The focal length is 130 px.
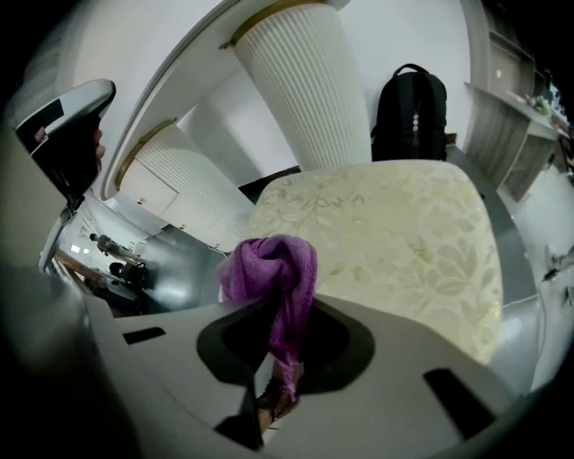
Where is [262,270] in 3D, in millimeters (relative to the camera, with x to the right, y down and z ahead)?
(-20, 32, 99)

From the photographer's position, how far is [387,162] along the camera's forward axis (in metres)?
0.14

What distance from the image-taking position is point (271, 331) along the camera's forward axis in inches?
3.54

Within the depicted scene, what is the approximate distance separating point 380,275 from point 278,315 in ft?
0.29

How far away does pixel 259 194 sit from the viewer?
1.00m

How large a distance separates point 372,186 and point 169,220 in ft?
2.45

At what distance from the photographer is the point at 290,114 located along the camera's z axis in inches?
11.27

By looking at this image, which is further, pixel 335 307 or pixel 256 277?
pixel 256 277

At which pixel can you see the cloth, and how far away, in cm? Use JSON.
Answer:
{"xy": [276, 273], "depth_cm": 10.0}

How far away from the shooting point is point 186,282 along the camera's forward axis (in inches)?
40.31

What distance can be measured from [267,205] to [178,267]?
1.60 meters

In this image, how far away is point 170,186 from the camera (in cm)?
41.5

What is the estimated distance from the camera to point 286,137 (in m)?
0.37

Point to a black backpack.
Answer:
(412,112)

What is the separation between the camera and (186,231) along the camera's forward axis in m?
0.58

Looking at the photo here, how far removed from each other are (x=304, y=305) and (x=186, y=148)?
0.68 m

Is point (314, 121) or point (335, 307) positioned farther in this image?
point (314, 121)

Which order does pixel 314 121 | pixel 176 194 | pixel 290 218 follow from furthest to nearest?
pixel 176 194 > pixel 314 121 > pixel 290 218

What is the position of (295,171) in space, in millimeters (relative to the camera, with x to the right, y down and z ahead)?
(46, -384, 895)
